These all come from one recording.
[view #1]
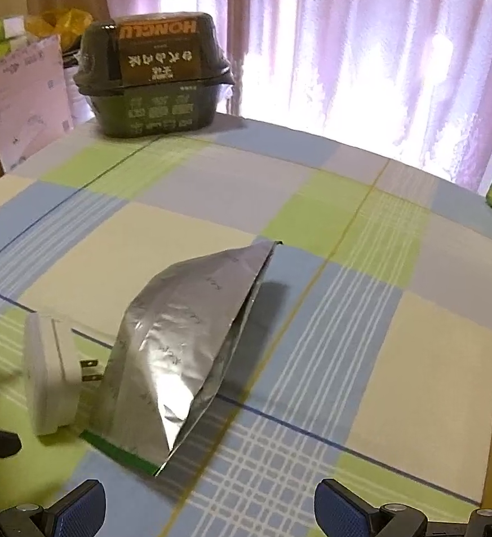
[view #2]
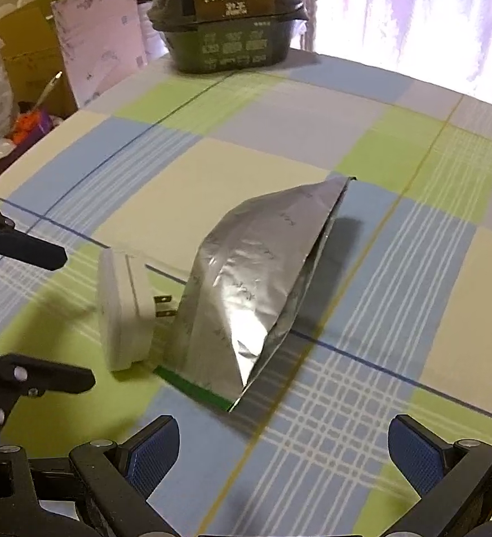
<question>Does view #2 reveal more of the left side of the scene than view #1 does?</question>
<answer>Yes.</answer>
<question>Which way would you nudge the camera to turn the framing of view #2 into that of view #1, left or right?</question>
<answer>Right.</answer>
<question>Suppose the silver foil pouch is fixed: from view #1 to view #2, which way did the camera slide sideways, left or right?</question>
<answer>Left.</answer>
